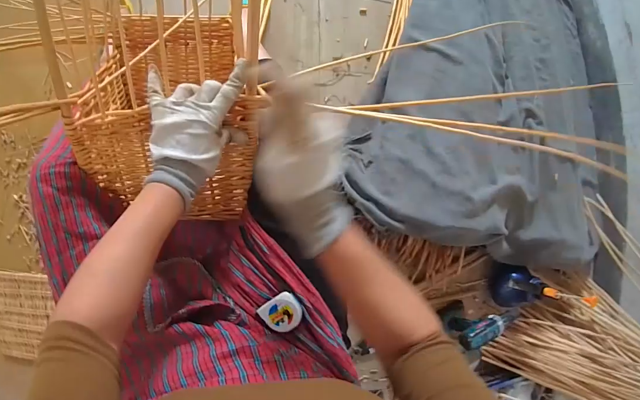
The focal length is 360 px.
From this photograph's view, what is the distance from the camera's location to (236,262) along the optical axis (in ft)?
1.666

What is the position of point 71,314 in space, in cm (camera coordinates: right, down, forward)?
(-23.0, 11.6, 27.1)

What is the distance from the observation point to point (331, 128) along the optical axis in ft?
2.800

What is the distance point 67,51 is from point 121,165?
493mm

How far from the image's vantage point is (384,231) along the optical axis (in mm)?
794

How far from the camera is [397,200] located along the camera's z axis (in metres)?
0.773

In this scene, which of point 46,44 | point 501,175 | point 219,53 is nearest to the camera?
point 46,44

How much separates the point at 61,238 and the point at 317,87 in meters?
0.683

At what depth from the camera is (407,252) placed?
0.923 metres

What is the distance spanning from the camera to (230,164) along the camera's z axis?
53.9 cm

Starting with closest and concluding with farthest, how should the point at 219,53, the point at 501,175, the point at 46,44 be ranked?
the point at 46,44, the point at 219,53, the point at 501,175

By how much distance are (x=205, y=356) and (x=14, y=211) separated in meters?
0.709

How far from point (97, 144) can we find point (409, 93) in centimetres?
65.5

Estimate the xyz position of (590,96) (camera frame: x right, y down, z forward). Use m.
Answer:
(1.086, -0.366, 1.093)

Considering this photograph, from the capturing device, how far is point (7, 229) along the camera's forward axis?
68.1 cm

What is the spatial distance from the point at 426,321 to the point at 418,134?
1.677ft

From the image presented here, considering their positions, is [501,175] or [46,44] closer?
[46,44]

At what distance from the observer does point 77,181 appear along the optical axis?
43.5cm

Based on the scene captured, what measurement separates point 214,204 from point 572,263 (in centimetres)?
105.1

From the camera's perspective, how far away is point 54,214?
0.406 metres

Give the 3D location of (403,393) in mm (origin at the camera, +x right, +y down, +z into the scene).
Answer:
(94, 211, 346)
